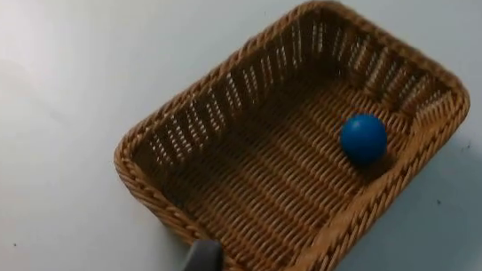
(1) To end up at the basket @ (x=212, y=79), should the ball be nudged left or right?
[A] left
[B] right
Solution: [A]
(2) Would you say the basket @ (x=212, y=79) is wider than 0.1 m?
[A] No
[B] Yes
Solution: [B]
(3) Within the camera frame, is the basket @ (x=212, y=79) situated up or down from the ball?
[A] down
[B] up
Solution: [B]
